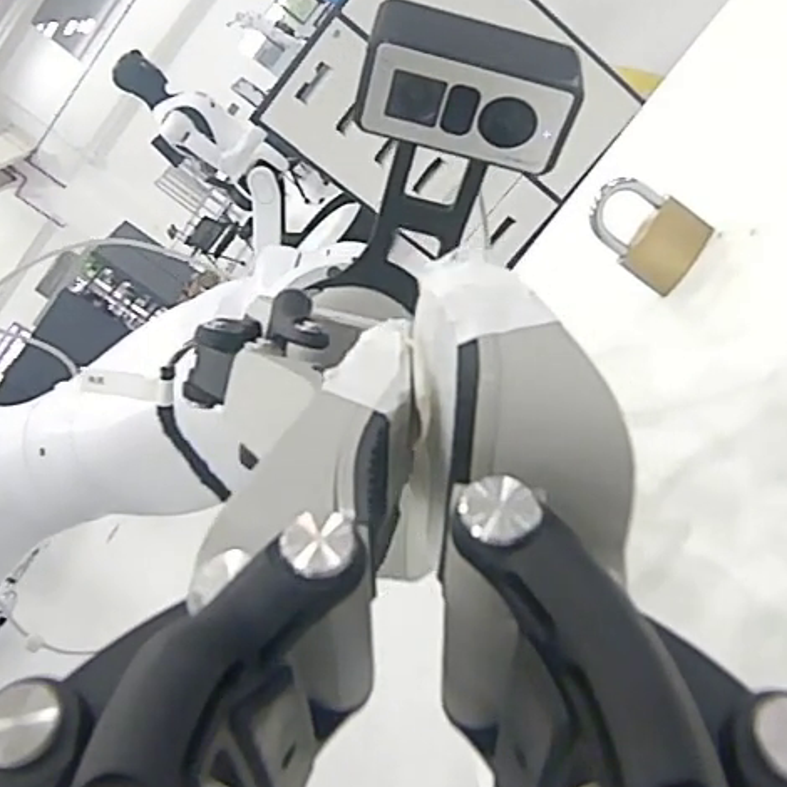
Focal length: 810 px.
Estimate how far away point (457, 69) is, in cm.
23.7
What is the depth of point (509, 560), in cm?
7.9
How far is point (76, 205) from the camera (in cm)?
578.5
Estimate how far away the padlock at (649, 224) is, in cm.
40.0
